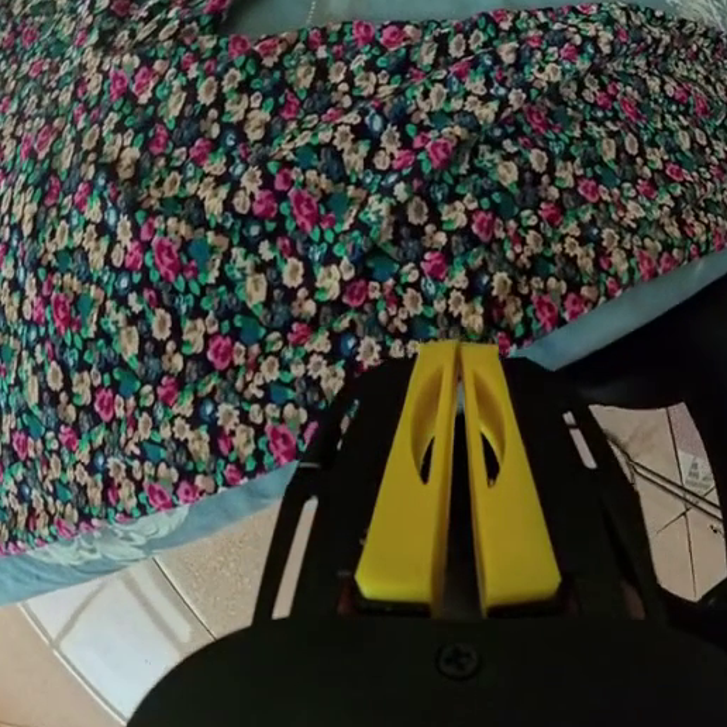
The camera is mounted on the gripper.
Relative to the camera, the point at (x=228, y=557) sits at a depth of 106.2 centimeters.
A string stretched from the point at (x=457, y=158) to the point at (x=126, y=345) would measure 30.1 centimeters.
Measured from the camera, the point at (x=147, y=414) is 29.5 centimeters away.
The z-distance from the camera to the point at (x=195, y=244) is 28.5 centimeters.
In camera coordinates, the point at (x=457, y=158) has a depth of 28.6 centimeters.
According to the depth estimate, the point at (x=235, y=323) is 29.6 centimeters from the camera.
